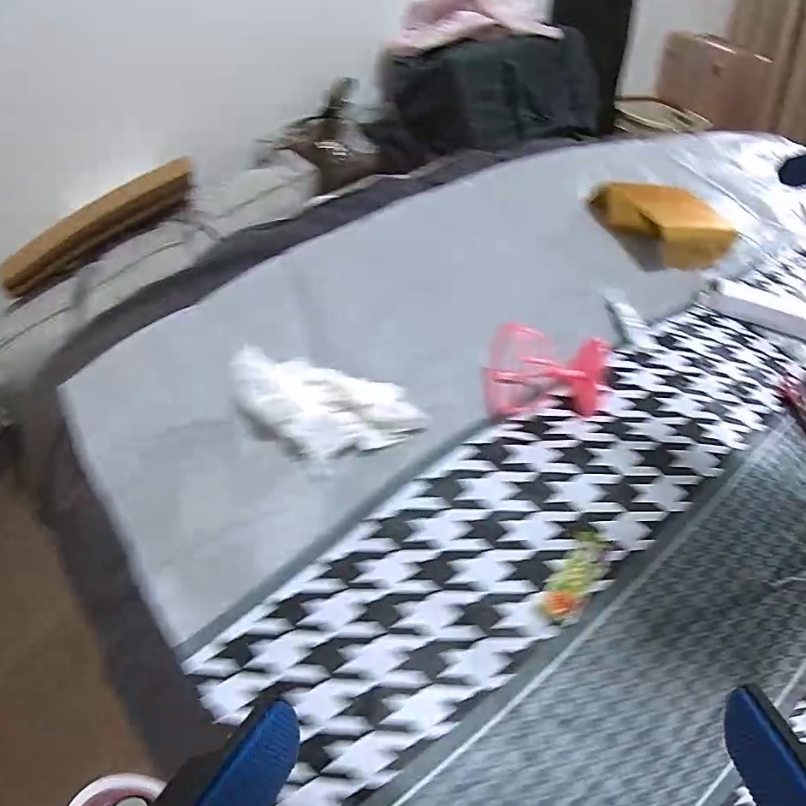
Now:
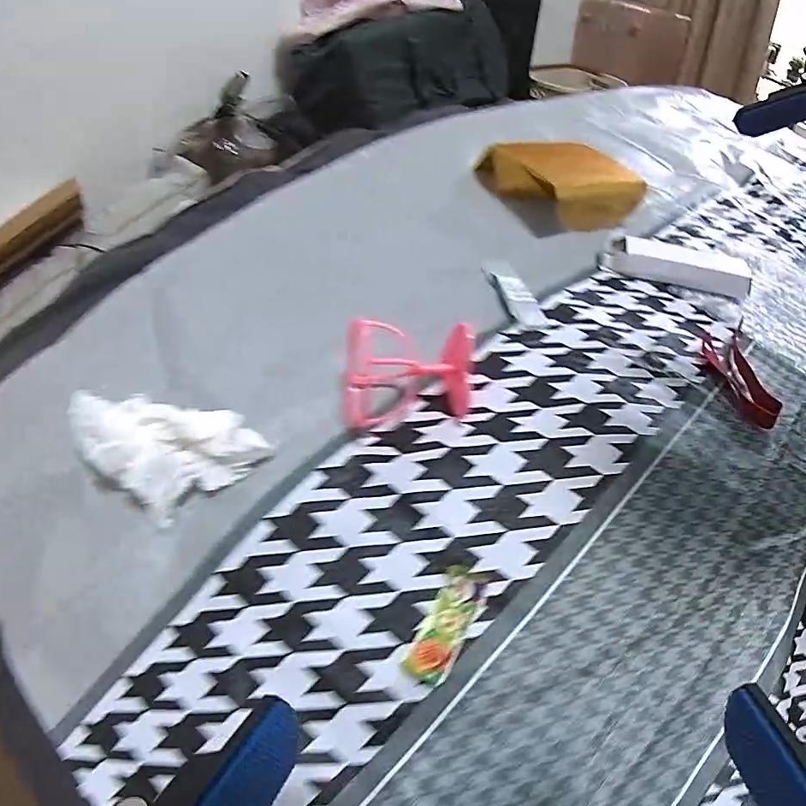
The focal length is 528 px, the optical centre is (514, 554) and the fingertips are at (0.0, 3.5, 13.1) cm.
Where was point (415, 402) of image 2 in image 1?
[547, 400]
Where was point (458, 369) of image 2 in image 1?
[588, 376]
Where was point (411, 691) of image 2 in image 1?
[542, 630]
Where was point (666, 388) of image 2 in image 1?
[752, 413]
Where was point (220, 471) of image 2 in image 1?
[377, 434]
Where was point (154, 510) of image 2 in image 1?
[312, 460]
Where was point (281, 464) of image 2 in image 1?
[432, 435]
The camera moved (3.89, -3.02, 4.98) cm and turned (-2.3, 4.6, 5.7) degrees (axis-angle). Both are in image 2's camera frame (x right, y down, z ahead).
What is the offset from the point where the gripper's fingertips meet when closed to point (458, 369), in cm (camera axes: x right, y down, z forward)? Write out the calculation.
Match in image 1: (588, 376)
Lens distortion: too large to triangulate
Depth by eye ≈ 26.6 cm
Right of the camera ≈ -3.0 cm
Down from the camera ≈ -9.8 cm
From the fingertips = (right, down, depth) - fingertips = (-3.0, -9.8, 26.6) - (0.0, 3.5, 13.1) = (-3.0, -13.3, 13.5) cm
If I closed now, would that point be between the fingertips? no
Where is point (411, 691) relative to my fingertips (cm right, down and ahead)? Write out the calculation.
Match in image 1: (542, 630)
Lens distortion: small
Corrected for the turn = (542, 630) rotated by (2.3, -4.6, -5.7) degrees = (506, 607)
Disparity in x = 506 - 411 = 95 px
Pixels from centre = 506 - 514 = -8 px
Depth = (focal length · move right - pixels from centre · move ahead) / disparity = (528 · 3.89 - (-8) · 4.98) / 95 = (2053.92 - (-39.84)) / 95 = 2093.76 / 95 = 22.0 cm
Right of the camera ≈ -4.5 cm
Down from the camera ≈ 5.9 cm
From the fingertips = (right, down, depth) - fingertips = (-4.5, 5.9, 22.0) - (0.0, 3.5, 13.1) = (-4.5, 2.4, 8.9) cm
If I closed now, would that point be between the fingertips? no
